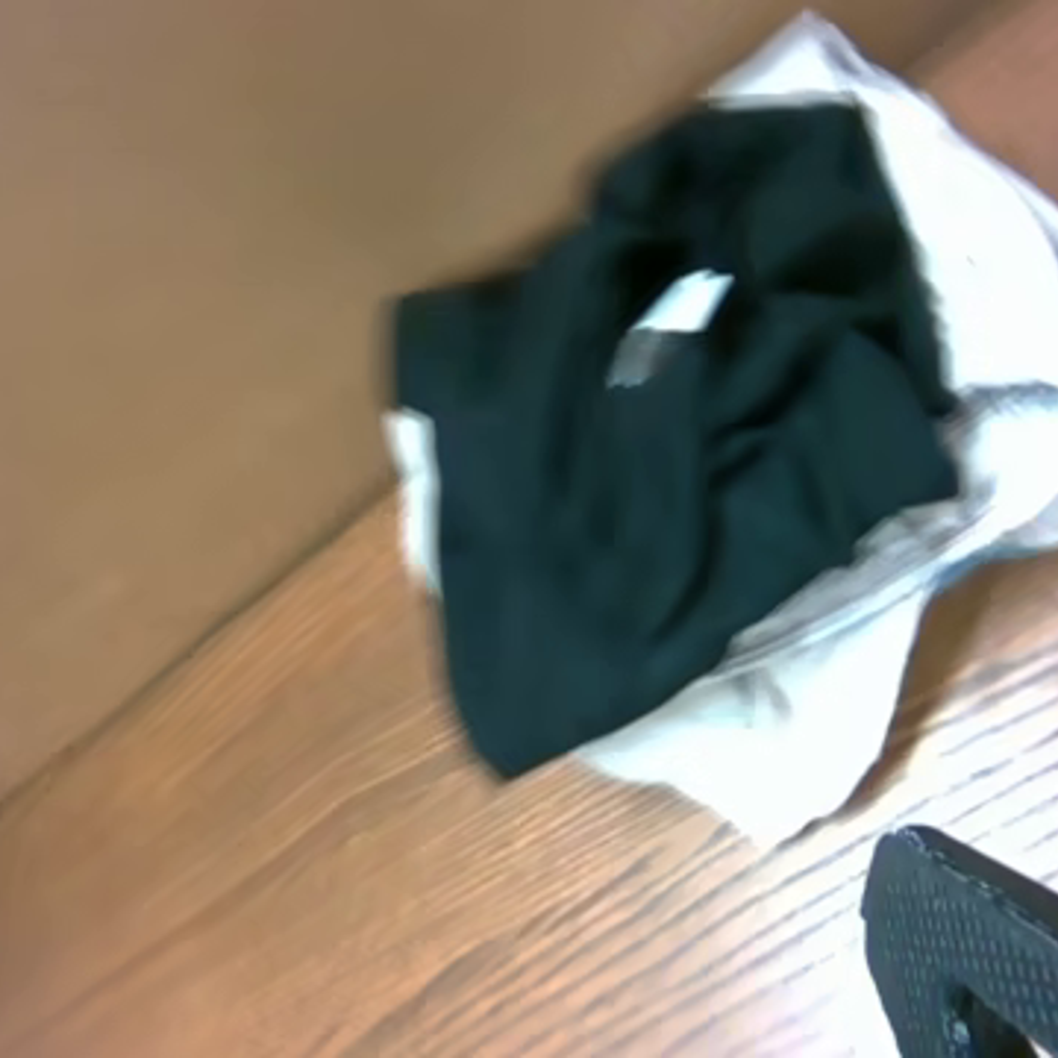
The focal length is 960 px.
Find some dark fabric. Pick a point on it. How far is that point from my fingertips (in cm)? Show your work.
Where the fingertips would meet: at (415, 874), depth ≈ 9.5 cm
Dark fabric: at (650, 504), depth ≈ 29.7 cm
Ahead = object depth - fingertip depth = 29.7 - 9.5 = 20.2 cm
Right of the fingertips ≈ 7.3 cm
Down from the fingertips ≈ -4.1 cm
Distance = √(ahead² + right² + down²) = √(20.2² + 7.3² + (-4.1)²) = 21.9 cm
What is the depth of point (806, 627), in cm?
33.6
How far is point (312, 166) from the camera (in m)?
0.38
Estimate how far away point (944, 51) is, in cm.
46.1
